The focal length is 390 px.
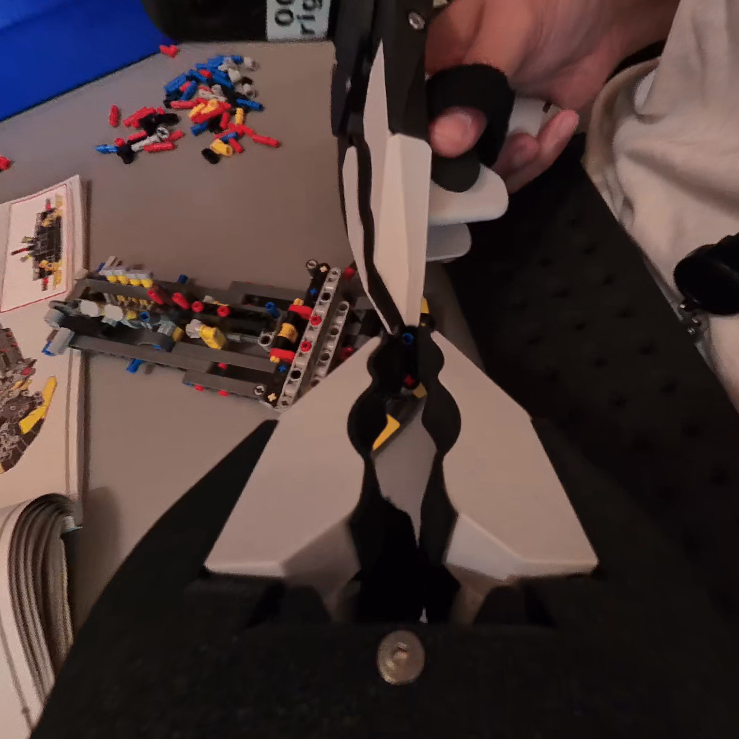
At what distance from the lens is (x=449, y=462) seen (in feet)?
0.268

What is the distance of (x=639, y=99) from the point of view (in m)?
0.206

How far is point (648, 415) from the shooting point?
0.166m

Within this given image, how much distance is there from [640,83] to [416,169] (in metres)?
0.177

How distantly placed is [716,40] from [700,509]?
0.198 m

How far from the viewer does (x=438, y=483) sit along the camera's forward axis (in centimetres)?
7.7

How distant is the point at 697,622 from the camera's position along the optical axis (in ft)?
0.165

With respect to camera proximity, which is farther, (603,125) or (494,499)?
(603,125)

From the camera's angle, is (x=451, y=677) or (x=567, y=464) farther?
(x=567, y=464)

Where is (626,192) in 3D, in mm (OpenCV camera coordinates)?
(147, -99, 212)

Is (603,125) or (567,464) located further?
(603,125)

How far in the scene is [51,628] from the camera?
19.3 cm

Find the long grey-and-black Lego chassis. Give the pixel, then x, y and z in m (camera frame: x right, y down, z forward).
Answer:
(203,329), at (-0.089, -0.021, 0.229)

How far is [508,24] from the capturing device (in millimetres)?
153

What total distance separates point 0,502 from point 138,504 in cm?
7.9

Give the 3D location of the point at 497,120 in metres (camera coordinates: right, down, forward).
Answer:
(0.051, -0.095, 0.151)

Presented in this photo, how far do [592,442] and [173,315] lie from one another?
0.766 ft

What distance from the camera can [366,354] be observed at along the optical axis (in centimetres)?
12.1

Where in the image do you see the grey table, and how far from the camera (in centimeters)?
(203,218), 30.3 centimeters
